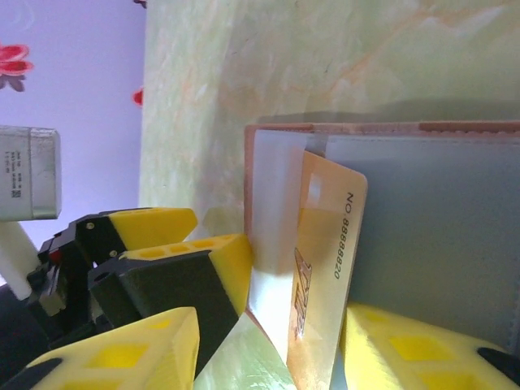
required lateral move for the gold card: right
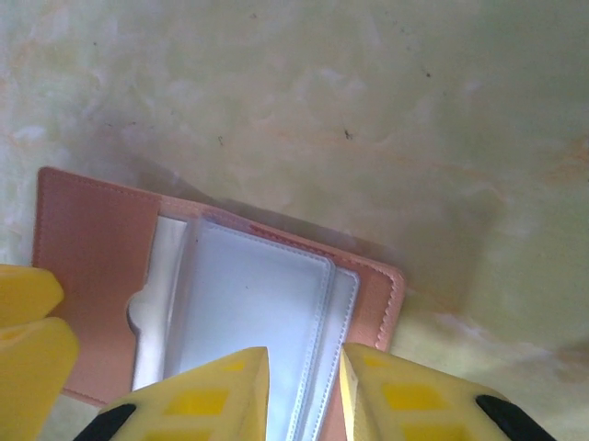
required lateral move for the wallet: left
